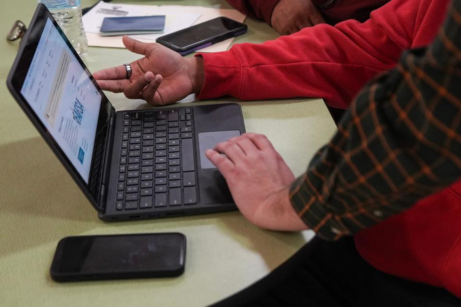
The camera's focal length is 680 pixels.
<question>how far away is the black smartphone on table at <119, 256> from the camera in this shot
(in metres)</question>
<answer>That's 0.784 m.</answer>
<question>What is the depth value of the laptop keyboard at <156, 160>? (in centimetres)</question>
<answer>The camera is 90.3 cm from the laptop keyboard at <156, 160>.</answer>
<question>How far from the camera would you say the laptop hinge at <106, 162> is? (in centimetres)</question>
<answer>Estimated at 89.5 cm.</answer>
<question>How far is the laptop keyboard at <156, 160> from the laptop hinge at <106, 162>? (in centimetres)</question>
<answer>About 6.5 cm, straight-line.</answer>
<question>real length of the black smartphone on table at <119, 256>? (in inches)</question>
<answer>My estimate is 6.0 in.</answer>
